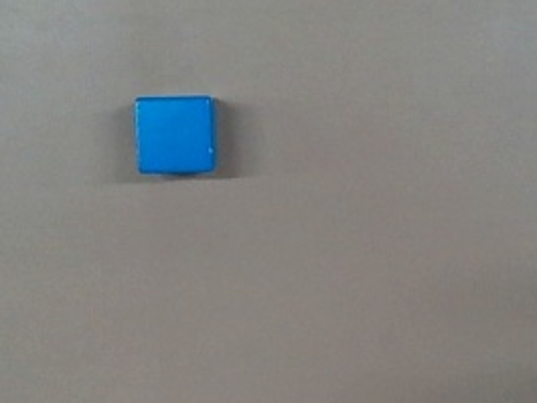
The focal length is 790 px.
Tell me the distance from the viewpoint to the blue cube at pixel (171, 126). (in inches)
Around 20.0 inches.
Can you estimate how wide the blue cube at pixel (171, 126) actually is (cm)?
Around 5.0 centimeters.
